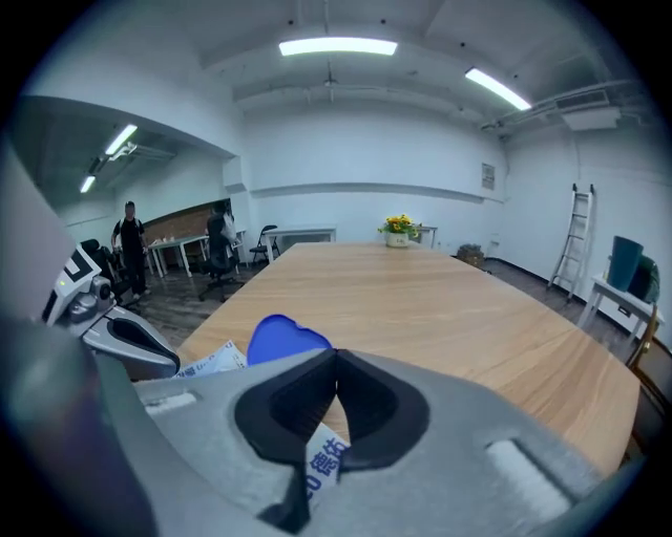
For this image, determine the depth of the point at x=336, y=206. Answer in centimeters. About 276.3 centimeters.
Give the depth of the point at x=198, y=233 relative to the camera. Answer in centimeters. About 279.8 centimeters.
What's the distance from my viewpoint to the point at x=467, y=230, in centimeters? About 284.8 centimeters.
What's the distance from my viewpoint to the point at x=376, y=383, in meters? About 0.076 meters.
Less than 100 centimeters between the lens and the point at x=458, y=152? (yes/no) No.
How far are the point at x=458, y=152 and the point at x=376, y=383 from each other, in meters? About 3.989 meters.
